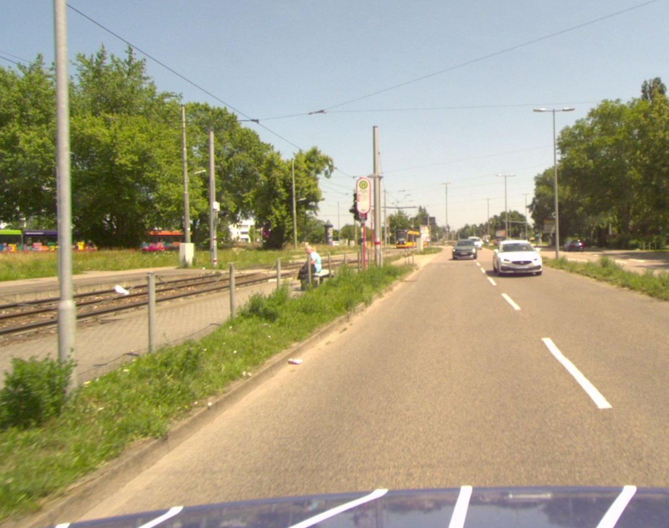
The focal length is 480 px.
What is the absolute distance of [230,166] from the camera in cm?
6096

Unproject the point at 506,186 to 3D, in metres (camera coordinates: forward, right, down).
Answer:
(51.65, 19.52, -8.74)

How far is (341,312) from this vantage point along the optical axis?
32.6 feet

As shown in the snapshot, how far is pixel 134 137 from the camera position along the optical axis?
50.0 m

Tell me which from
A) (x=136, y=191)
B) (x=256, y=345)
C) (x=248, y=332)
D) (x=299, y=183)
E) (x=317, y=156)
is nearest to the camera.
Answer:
(x=256, y=345)

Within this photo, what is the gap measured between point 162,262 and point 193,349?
25.0m

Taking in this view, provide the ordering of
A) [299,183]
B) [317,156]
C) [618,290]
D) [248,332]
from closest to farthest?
[248,332] → [618,290] → [299,183] → [317,156]

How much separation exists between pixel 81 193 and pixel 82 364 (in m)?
50.0

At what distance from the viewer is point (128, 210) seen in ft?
171

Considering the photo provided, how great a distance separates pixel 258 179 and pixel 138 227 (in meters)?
19.0

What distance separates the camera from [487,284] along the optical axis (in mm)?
15644

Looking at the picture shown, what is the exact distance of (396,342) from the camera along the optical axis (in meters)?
8.12

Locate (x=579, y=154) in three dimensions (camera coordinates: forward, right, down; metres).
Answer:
(53.19, 29.62, -13.39)

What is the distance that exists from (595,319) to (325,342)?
4.95 metres

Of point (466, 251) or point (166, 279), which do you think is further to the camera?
point (466, 251)

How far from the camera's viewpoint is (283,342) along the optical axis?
24.8ft

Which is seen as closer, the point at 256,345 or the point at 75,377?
the point at 75,377

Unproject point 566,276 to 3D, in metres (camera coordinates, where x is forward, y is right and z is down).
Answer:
(16.62, 8.66, 0.53)

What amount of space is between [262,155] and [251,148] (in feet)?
4.64

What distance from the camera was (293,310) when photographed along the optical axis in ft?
32.4

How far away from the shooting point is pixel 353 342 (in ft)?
27.3

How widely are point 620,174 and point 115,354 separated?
57192mm

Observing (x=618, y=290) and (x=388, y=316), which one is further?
(x=618, y=290)
